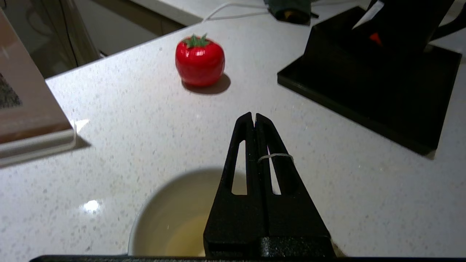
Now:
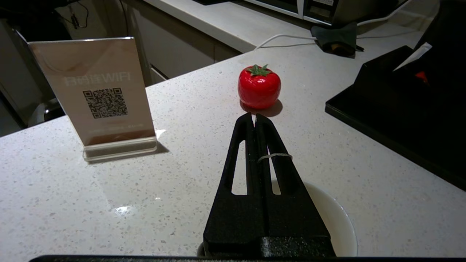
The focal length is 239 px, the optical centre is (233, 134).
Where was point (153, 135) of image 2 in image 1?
[68, 128]
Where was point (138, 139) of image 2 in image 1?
[49, 135]
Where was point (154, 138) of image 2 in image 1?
[71, 131]
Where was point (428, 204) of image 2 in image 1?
[385, 174]
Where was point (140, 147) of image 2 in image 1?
[52, 144]
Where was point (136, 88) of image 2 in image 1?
[25, 70]
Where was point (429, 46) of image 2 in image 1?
[381, 5]
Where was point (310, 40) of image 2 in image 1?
[263, 9]
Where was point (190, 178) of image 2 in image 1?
[116, 176]
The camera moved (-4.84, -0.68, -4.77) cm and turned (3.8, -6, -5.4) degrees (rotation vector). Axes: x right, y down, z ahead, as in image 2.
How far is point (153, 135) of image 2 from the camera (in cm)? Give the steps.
In image 1: (68, 128)
Lens distortion: small
Without the rotation = (68, 128) rotated by (-3.8, 6, 5.4) degrees = (103, 130)
Disparity in x = 103 − 153 = -50 px
Pixels from centre = 103 − 233 = -130 px
Depth = (focal length × move right − pixels from centre × move ahead) / disparity = (239 × (-4.84) − (-130) × (-4.77)) / (-50) = (-1156.76 − 620.1) / (-50) = -1776.86 / (-50) = 35.5 cm
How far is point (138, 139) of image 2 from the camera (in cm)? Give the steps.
In image 1: (49, 135)
Lens distortion: small
Without the rotation = (49, 135) rotated by (-3.8, 6, 5.4) degrees = (86, 135)
Disparity in x = 86 − 138 = -52 px
Pixels from centre = 86 − 233 = -147 px
Depth = (focal length × move right − pixels from centre × move ahead) / disparity = (239 × (-4.84) − (-147) × (-4.77)) / (-52) = (-1156.76 − 701.19) / (-52) = -1857.95 / (-52) = 35.7 cm
